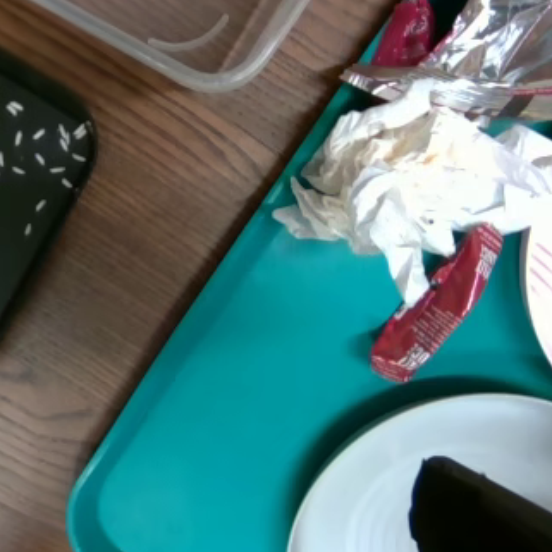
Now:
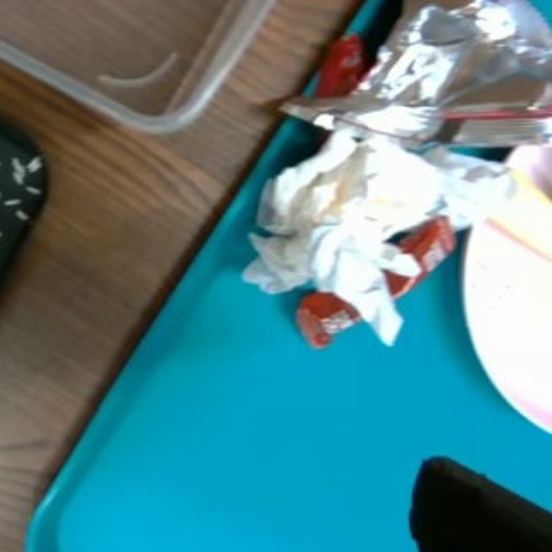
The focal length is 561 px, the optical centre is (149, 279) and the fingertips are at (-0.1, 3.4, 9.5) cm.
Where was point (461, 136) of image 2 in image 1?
[528, 111]
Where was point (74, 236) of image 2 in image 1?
[120, 205]
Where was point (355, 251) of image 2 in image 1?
[399, 205]
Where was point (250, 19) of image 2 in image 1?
out of view
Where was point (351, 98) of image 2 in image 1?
[415, 69]
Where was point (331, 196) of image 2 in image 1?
[388, 150]
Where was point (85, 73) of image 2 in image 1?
[135, 34]
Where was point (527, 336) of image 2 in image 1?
out of view
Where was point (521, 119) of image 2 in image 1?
out of view
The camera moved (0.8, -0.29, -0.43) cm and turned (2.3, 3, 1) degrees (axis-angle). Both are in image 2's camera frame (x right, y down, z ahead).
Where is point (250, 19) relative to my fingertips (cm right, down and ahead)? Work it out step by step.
Same point in image 1: out of view, so can't triangulate
Depth: about 17.3 cm
Right of the camera = (x - centre x) * depth / focal length = (250 - 149) * 17.3 / 561 = 3.1 cm
Down from the camera = (y - centre y) * depth / focal length = (19 - 279) * 17.3 / 561 = -8.0 cm
From the fingertips = (right, down, depth) - fingertips = (3.1, -8.0, 17.3) - (-0.1, 3.4, 9.5) = (3.2, -11.4, 7.8) cm
Between the fingers? no
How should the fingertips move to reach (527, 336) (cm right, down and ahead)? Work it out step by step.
Same point in image 1: out of view, so can't triangulate
Depth: about 28.0 cm
Right of the camera: about 19.1 cm
Down from the camera: about 2.9 cm
From the fingertips = (right, down, depth) - fingertips = (19.1, 2.9, 28.0) - (-0.1, 3.4, 9.5) = (19.2, -0.5, 18.5) cm
Between the fingers? no
